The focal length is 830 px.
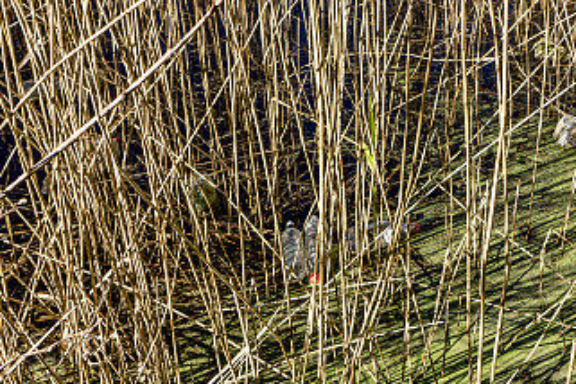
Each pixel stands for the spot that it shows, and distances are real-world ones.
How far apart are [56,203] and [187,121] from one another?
542 millimetres

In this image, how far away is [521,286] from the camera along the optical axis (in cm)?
213

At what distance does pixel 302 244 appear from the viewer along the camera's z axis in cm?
221

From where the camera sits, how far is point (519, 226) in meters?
2.34

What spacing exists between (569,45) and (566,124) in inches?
11.0

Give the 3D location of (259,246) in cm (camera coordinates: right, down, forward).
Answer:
(-8, 16, 234)

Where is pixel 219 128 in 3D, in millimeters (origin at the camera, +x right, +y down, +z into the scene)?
(-235, -221, 2967)

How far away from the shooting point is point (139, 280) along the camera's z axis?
5.07ft

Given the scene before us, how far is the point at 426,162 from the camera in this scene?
103 inches

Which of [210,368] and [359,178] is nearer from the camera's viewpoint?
[359,178]

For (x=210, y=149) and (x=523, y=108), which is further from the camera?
(x=523, y=108)

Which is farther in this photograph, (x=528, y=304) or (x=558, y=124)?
(x=558, y=124)

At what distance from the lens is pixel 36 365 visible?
2.06m

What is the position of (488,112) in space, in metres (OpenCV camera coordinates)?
(0.69, -0.27, 2.80)

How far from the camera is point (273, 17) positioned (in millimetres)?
1770

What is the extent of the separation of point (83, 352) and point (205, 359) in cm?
58

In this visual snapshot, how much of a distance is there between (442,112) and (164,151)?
140cm

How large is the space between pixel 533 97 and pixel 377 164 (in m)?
1.67

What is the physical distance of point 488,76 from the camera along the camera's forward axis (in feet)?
9.73

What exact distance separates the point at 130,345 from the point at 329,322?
0.44m

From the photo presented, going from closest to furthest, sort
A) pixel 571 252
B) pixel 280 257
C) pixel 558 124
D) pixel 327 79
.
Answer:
pixel 327 79 < pixel 280 257 < pixel 571 252 < pixel 558 124

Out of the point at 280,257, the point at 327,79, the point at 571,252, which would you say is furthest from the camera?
the point at 571,252

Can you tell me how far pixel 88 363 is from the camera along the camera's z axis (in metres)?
1.75
